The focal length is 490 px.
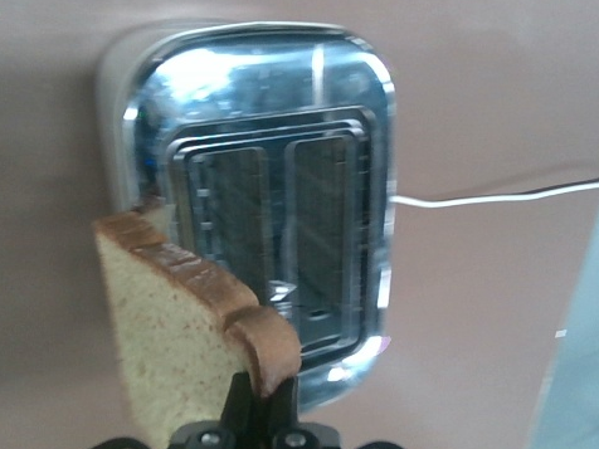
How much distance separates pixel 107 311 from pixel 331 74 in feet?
1.016

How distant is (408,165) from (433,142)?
0.127ft

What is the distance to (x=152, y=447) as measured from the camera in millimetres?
221

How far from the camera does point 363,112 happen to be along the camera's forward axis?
269mm

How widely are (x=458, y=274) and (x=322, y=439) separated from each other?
0.534 metres

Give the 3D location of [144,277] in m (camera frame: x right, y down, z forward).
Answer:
(-0.060, 0.021, 0.188)

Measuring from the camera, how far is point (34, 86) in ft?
1.174

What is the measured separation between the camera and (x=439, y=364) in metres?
0.670

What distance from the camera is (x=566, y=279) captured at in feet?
2.388

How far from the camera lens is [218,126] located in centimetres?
23.9

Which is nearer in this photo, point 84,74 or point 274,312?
point 274,312

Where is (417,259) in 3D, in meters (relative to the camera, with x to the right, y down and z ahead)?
(0.141, 0.042, 0.583)

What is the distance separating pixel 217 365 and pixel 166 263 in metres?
0.043

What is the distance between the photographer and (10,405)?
432 mm

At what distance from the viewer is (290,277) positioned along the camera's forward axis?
29.5 cm

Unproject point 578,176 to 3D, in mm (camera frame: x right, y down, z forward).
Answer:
(378, -65, 656)

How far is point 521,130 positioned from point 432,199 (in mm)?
144

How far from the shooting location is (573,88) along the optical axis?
1.951ft

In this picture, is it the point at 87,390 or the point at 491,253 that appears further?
the point at 491,253

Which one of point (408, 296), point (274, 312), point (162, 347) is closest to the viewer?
point (274, 312)

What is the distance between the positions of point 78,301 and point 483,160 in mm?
460

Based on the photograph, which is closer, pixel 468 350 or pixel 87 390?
pixel 87 390

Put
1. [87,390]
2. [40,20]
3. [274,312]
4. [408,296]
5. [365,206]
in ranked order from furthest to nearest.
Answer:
[408,296], [87,390], [40,20], [365,206], [274,312]
